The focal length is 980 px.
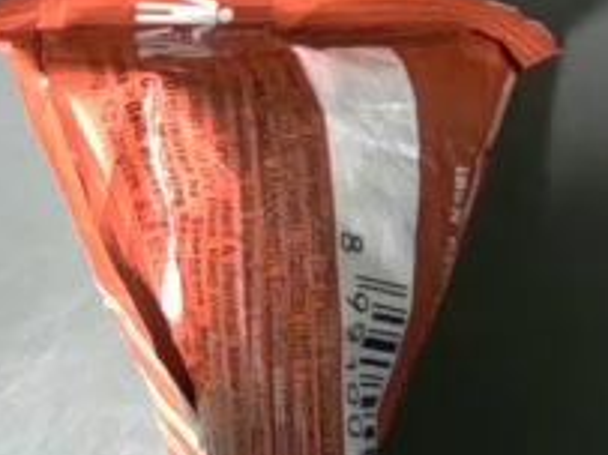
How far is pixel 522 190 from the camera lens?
10.3 cm

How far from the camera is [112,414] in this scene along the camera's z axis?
0.369 ft

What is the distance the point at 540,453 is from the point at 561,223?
2.4 cm

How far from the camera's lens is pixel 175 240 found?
0.271 feet

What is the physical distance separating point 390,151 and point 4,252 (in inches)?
2.08

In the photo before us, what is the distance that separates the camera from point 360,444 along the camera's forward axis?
82 millimetres

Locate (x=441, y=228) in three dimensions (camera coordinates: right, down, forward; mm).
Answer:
(12, 0, 88)

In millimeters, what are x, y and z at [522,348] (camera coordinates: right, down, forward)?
(23, 13, 103)

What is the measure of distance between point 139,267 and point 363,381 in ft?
0.072

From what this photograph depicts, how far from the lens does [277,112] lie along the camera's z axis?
0.082m

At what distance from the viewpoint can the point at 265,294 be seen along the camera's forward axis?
8.1 cm

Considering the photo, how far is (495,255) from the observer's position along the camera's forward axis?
0.104 metres

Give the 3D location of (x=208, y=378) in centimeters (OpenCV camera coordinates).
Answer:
(-0.8, 1.2, 8.2)

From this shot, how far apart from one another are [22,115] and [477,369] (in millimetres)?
59

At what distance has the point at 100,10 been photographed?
3.61 inches

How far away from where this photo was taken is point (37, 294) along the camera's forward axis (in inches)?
4.47

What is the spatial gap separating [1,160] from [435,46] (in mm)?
54
